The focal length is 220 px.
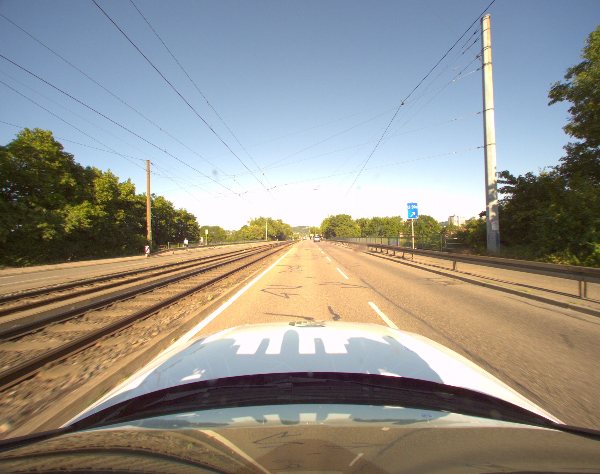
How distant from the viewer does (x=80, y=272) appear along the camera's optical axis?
1315 cm

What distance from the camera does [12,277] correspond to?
12324mm

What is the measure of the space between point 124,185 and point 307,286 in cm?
3643

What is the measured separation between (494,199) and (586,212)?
395 centimetres

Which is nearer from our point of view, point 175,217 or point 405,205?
point 405,205

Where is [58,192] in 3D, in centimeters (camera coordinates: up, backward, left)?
(409, -2178, 2381)

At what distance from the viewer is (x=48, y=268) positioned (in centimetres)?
1572

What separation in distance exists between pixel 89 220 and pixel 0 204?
4830 millimetres

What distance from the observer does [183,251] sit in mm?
31945

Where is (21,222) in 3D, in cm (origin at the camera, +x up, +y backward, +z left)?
(92, -1645, 2074)

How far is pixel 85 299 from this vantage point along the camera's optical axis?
17.4 ft

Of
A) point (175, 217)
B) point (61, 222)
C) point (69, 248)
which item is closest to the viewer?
point (61, 222)

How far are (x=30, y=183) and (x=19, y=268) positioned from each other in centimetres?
650

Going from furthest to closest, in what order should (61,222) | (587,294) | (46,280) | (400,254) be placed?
1. (61,222)
2. (400,254)
3. (46,280)
4. (587,294)

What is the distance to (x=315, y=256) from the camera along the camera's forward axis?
17418mm

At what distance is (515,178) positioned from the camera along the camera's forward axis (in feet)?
42.9

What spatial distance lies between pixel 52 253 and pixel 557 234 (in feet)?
102

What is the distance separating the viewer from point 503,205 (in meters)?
13.4

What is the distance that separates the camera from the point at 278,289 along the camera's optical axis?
669cm

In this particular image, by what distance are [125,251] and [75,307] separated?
2539cm

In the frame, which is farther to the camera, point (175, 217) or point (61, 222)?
point (175, 217)

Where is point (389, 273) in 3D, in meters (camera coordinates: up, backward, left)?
(-1.51, -9.14, -3.49)

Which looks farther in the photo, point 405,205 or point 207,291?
point 405,205
